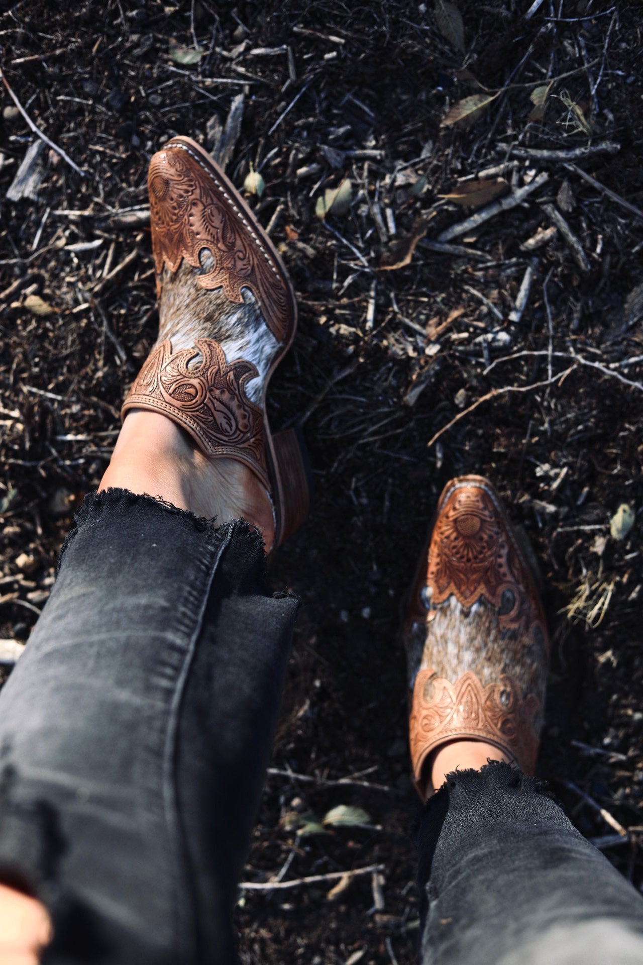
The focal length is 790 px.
**Question:** In actual size, not how it looks in the picture, is the pointed toe boot seen at [220, 325] or the wood chip seen at [28, 175] bigger?
**Answer:** The pointed toe boot

**Question:** Test: the pointed toe boot seen at [220, 325] width greater than 200 millimetres? True or false?
**Answer:** False

**Question:** Give the 3D distance separating the pointed toe boot seen at [220, 325] and the dead branch seen at [494, 396]. In millimetres, please.
**Answer:** 186 millimetres

